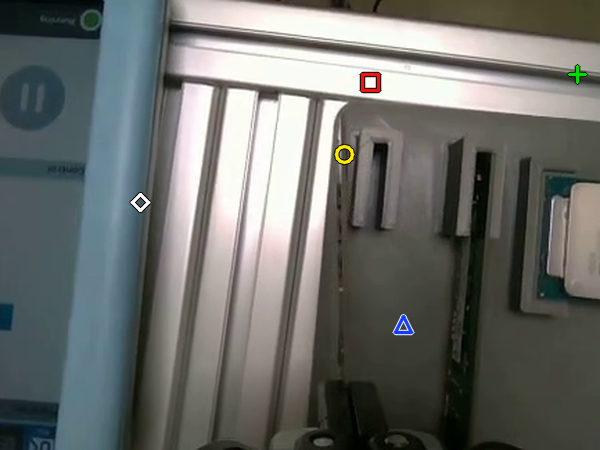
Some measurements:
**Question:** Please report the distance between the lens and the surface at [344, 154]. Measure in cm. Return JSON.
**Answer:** {"answer_cm": 22}

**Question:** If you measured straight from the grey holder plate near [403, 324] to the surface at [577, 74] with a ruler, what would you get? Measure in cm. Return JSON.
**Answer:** {"answer_cm": 12}

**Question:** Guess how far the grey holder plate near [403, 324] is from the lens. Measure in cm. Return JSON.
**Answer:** {"answer_cm": 21}

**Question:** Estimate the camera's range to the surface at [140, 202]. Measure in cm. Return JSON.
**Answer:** {"answer_cm": 19}

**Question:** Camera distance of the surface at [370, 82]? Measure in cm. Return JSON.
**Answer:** {"answer_cm": 22}

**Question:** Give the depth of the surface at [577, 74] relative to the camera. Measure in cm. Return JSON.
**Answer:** {"answer_cm": 22}

